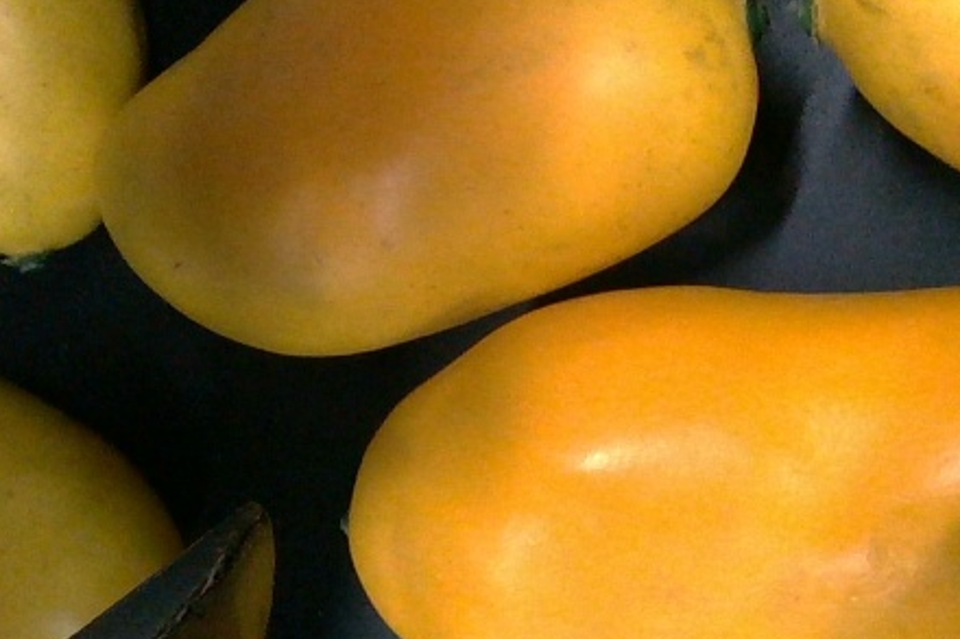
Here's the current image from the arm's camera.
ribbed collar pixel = Not in the image.
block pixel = Block not found.
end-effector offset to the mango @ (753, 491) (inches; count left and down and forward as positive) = (-0.6, -0.1, 0.3)
